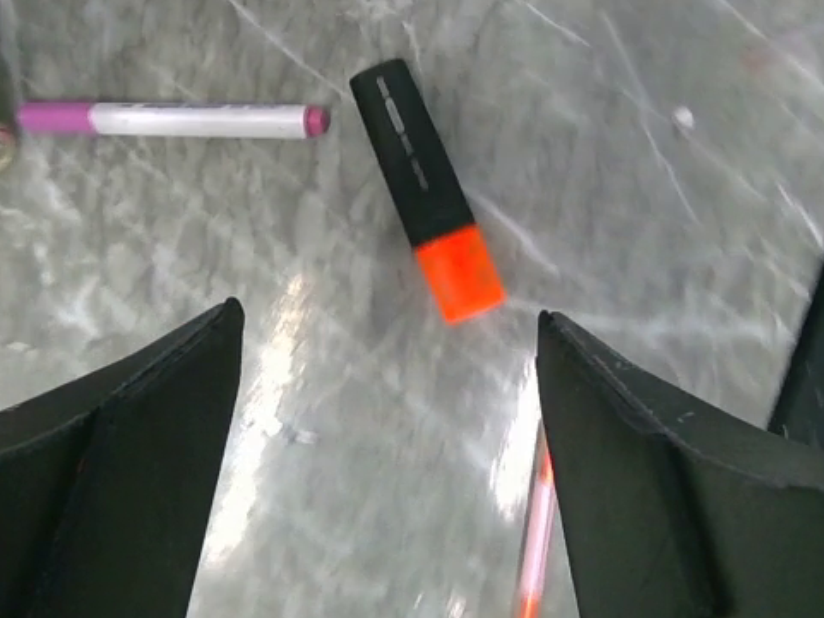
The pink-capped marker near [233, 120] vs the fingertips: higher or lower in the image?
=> higher
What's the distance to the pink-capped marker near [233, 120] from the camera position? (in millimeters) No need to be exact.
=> 268
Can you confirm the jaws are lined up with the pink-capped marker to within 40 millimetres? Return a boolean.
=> false
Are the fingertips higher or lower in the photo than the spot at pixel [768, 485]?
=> higher
